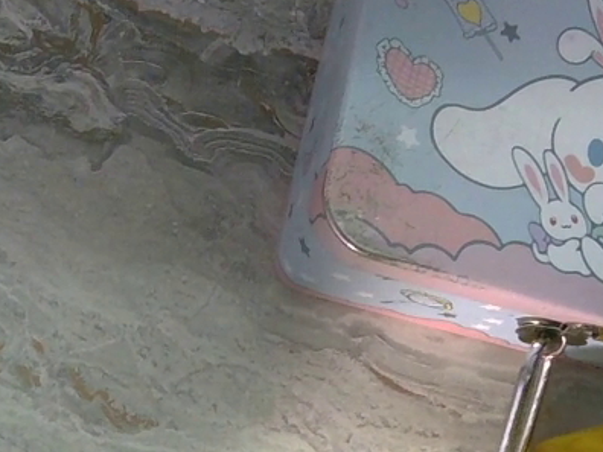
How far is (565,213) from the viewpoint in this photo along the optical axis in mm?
158

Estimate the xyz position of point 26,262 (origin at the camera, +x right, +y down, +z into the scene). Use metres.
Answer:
(-0.090, 0.012, 0.193)

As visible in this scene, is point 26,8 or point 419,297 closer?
point 419,297

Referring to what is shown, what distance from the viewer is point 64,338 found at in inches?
7.46

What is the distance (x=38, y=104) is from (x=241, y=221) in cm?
8.1

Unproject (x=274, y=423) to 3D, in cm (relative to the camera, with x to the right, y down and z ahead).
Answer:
(-0.9, 6.7, 19.8)

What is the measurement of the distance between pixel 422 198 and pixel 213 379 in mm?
96

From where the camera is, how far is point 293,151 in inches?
8.89

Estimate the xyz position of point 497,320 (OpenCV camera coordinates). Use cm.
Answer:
(6.2, 3.0, 19.0)

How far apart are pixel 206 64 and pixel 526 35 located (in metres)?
0.113

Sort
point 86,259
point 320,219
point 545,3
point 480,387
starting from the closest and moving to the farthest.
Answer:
point 320,219 → point 545,3 → point 86,259 → point 480,387

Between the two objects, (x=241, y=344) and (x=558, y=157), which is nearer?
(x=558, y=157)

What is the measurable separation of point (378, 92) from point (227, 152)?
3.19 inches

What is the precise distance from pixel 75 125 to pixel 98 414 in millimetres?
99

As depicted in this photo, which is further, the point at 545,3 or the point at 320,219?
the point at 545,3

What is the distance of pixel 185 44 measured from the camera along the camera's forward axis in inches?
8.90

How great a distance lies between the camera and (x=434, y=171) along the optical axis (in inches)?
5.98

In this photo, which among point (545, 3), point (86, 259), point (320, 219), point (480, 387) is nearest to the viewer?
point (320, 219)

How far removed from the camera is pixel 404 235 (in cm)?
14.5

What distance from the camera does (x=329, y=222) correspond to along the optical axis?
0.144 m

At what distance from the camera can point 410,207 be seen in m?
0.148

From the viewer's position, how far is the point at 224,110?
22.3 centimetres

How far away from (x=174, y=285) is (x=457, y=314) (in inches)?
3.72
